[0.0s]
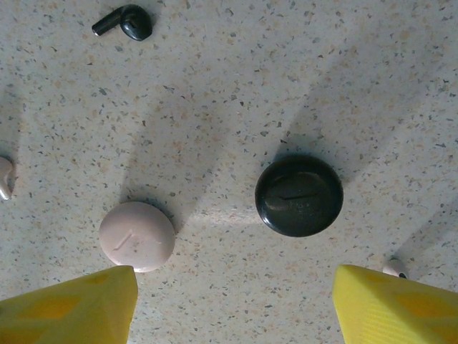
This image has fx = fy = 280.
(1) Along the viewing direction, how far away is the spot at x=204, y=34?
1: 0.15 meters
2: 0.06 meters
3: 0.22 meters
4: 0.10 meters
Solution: 1
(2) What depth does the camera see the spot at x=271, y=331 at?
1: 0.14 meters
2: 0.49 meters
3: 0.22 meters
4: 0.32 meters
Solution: 3
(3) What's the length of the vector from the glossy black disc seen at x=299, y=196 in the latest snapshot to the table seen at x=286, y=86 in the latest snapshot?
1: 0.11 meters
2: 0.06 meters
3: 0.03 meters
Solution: 2
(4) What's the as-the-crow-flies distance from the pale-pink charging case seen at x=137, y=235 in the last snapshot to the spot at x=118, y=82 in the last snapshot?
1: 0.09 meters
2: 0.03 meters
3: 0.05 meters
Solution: 1
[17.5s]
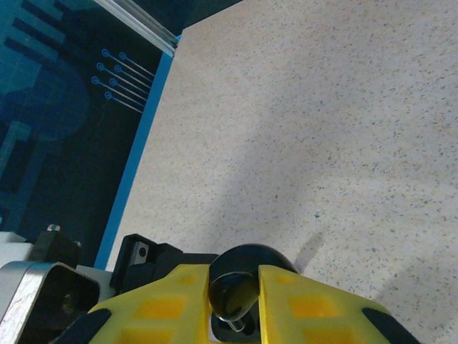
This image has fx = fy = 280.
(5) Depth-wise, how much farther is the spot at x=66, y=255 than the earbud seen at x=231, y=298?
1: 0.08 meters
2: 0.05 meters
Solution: 2
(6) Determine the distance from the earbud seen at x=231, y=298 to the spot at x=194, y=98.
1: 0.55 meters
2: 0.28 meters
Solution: 1
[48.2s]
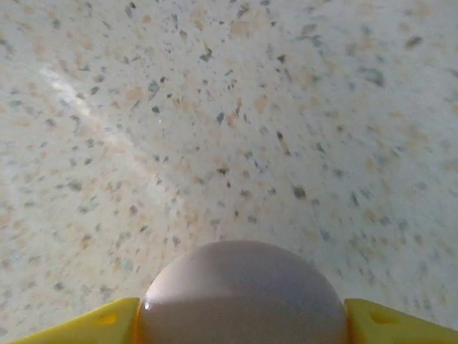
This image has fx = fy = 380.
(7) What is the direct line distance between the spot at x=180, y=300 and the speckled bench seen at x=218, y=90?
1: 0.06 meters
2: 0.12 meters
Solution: 1
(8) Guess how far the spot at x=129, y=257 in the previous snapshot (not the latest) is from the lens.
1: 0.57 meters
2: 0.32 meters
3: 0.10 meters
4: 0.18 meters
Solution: 4
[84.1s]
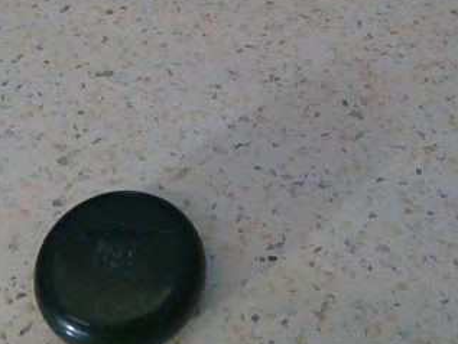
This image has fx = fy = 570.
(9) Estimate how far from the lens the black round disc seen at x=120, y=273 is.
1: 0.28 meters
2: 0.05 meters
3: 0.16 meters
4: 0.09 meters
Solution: 3
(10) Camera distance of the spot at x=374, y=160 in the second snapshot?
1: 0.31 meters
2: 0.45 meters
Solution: 1
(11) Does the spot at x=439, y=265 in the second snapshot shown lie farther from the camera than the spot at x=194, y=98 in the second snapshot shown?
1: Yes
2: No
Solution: 2
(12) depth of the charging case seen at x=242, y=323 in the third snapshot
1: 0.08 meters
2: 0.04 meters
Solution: 1
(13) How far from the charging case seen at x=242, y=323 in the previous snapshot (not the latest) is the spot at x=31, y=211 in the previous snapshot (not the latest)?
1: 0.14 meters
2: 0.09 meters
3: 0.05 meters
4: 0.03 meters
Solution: 2
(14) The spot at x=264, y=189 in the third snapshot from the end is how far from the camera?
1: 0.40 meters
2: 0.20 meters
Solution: 1
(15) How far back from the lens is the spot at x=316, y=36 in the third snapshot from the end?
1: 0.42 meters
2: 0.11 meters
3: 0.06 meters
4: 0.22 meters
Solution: 1
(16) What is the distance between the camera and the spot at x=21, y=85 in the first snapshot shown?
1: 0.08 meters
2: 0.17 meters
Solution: 2
